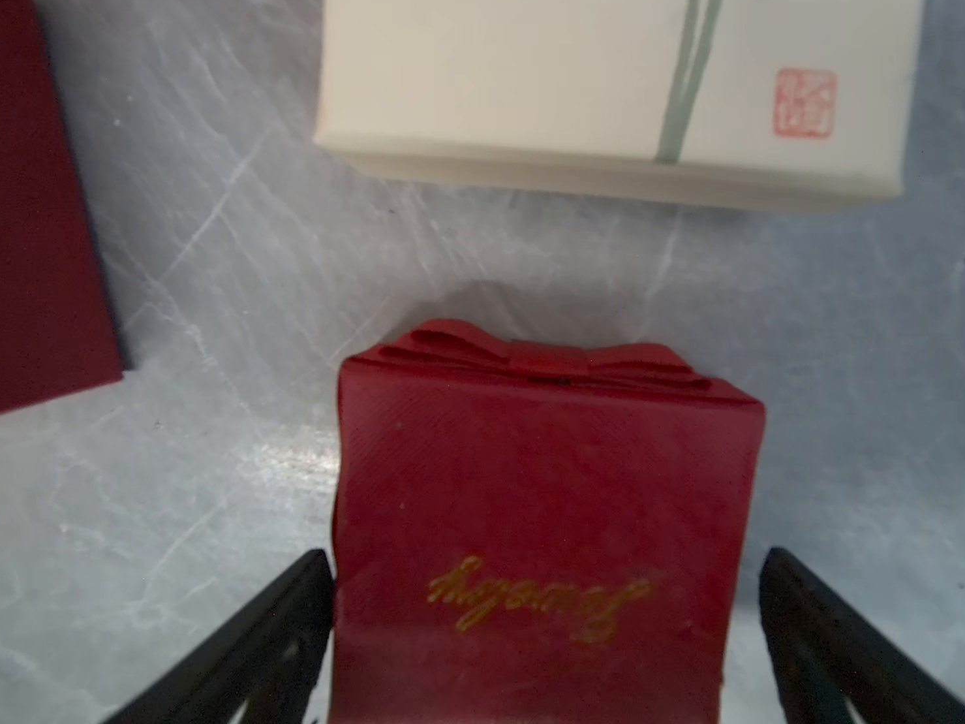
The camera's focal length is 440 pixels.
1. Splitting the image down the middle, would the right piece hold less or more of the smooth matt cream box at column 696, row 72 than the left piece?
more
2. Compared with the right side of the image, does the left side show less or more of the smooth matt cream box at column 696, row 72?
less
